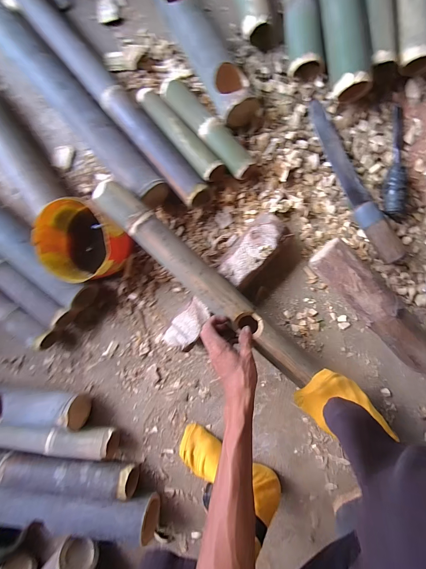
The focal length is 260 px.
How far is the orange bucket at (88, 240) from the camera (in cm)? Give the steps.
Edges: (41, 209), (119, 272)
True size ≈ 19.5 cm
Size in pixels = sqrt((119 - 41)^2 + (272 - 209)^2) = 100 px
Depth = focal length * true size / size in pixels = 260 * 19.5 / 100 = 50.7 cm
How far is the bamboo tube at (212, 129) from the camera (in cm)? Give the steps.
Edges: (165, 81), (247, 170)
True size ≈ 22.6 cm
Size in pixels = sqrt((247 - 165)^2 + (170 - 81)^2) = 121 px
Depth = focal length * true size / size in pixels = 260 * 22.6 / 121 = 48.6 cm
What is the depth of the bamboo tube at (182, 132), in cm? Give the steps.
Edges: (137, 91), (219, 178)
True size ≈ 22.6 cm
Size in pixels = sqrt((219 - 137)^2 + (178 - 91)^2) = 120 px
Depth = focal length * true size / size in pixels = 260 * 22.6 / 120 = 49.0 cm
